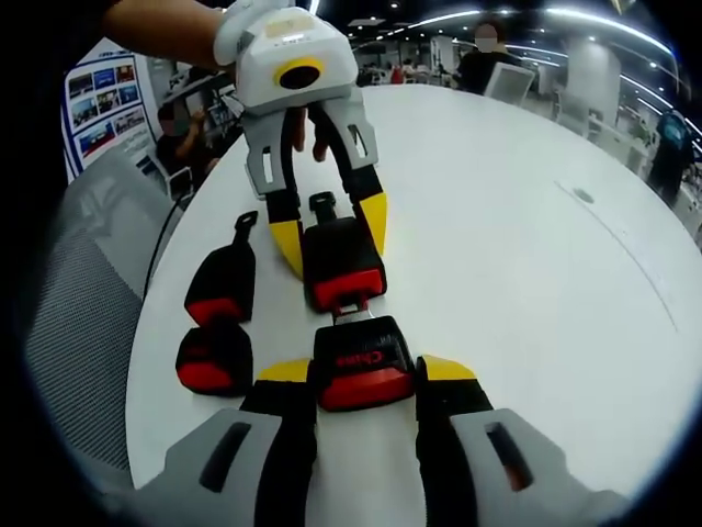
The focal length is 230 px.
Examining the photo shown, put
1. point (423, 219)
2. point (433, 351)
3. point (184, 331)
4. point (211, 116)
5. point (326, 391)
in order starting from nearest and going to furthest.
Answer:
point (326, 391)
point (433, 351)
point (184, 331)
point (423, 219)
point (211, 116)

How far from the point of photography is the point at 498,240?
18.2cm

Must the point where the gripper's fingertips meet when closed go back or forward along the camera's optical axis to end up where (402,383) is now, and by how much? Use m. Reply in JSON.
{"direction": "back", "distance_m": 0.025}

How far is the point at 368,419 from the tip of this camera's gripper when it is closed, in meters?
0.032

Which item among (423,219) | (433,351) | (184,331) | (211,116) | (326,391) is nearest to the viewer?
(326,391)

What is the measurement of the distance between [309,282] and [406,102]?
2.830ft

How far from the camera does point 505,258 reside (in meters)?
0.167

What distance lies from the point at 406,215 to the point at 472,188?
10.3 cm

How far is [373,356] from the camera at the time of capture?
109 millimetres

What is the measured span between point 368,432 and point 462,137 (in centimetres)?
48.7

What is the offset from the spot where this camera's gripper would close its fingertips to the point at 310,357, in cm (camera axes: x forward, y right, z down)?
(0.9, -3.3, -0.2)

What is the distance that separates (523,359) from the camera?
10.9 centimetres

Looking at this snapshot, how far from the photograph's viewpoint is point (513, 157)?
1.020 ft

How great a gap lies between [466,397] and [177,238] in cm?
37.2

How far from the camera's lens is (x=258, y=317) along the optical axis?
0.160 metres

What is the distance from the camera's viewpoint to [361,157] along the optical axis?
156mm

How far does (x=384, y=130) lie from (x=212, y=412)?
0.537 meters

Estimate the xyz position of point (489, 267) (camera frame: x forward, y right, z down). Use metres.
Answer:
(0.164, 0.104, 0.005)

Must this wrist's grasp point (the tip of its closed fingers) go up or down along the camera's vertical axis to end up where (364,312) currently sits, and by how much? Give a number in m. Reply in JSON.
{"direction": "up", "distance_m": 0.030}

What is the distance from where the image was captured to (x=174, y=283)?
0.198 metres

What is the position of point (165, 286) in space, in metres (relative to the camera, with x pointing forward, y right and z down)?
(0.198, -0.222, 0.029)

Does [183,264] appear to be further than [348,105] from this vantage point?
Yes

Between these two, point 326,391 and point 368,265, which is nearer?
point 326,391

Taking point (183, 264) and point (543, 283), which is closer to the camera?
point (543, 283)

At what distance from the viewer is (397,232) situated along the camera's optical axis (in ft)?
0.674

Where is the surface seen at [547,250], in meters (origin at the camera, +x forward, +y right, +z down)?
(0.165, 0.178, -0.009)

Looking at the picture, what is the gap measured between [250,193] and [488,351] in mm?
344
